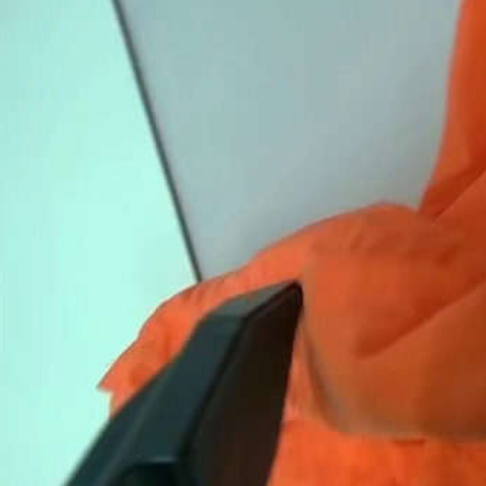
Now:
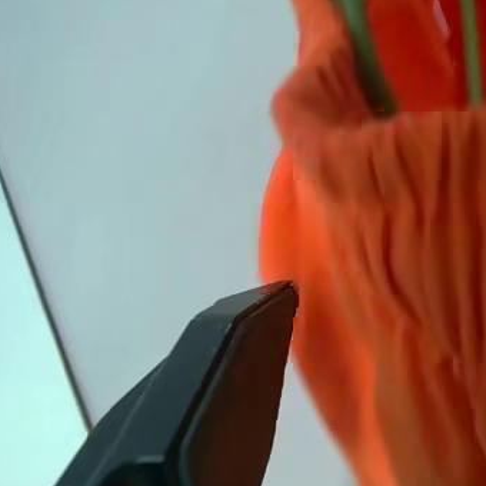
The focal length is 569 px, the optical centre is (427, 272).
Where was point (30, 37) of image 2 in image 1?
out of view
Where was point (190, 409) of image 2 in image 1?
on the gripper
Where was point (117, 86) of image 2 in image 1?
out of view
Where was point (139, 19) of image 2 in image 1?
out of view
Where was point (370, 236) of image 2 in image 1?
moved
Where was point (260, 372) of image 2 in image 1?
on the gripper
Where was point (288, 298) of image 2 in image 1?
on the gripper
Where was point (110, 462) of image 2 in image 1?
on the gripper
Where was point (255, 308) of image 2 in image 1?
on the gripper
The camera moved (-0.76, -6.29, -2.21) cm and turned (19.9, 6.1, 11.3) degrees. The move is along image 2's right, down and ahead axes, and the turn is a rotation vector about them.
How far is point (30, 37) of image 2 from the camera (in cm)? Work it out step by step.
In image 1: out of view, so can't triangulate
Estimated depth ≈ 45.5 cm
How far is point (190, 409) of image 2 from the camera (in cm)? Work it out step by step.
In image 1: it moves with the camera, so can't triangulate
Estimated depth ≈ 6.5 cm
